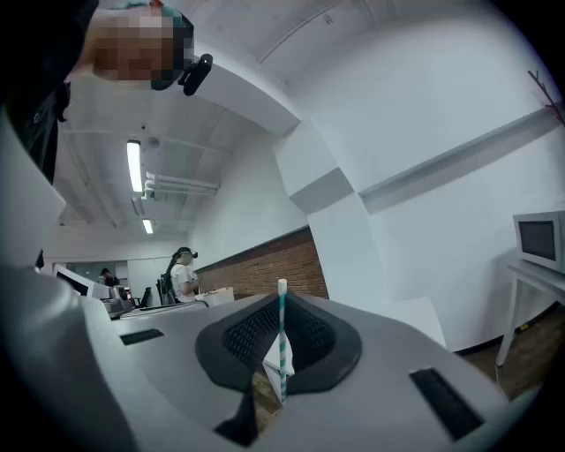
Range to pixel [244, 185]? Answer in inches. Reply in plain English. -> Relative to the camera, pixel [244, 185] sits at a depth of 69.0 in.
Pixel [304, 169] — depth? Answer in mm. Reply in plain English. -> The camera is separated from pixel [304, 169] by 855 mm.
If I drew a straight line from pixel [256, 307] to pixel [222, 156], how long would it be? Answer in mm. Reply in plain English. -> Pixel [256, 307] and pixel [222, 156] are 2632 mm apart.
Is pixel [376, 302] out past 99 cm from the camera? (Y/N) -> N
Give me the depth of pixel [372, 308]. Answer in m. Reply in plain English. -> The range from the camera to pixel [372, 308] is 0.658 m.
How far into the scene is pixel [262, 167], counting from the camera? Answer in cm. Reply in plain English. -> Pixel [262, 167] is at a depth of 149.4 cm.
